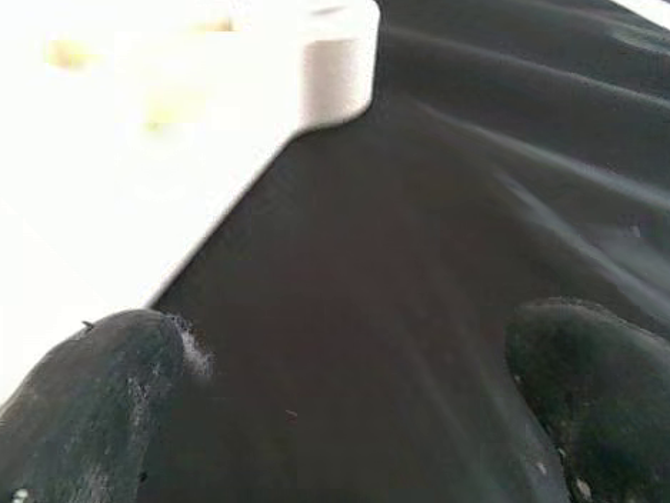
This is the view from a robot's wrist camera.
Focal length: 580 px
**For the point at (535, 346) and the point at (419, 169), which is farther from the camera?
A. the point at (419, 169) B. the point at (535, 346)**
A.

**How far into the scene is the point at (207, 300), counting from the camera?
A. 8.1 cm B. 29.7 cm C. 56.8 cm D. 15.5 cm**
D.

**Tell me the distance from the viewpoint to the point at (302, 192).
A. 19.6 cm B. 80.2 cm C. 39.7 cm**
A.

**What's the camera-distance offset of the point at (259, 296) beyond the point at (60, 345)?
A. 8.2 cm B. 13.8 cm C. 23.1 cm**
A.

